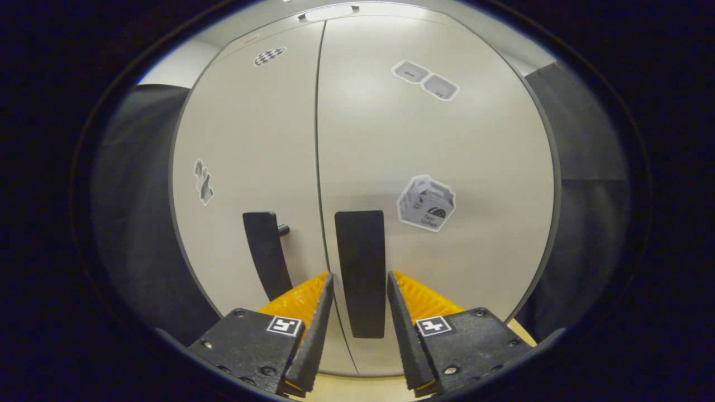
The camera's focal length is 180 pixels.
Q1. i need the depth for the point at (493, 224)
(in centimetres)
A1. 12.8 cm.

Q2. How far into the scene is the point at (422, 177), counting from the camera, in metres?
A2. 0.131 m.

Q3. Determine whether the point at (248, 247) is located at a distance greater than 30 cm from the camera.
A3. Nope.

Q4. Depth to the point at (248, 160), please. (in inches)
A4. 5.7 in.

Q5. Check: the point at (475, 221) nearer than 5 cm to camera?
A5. Nope.

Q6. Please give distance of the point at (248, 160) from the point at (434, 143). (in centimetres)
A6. 16.8 cm.

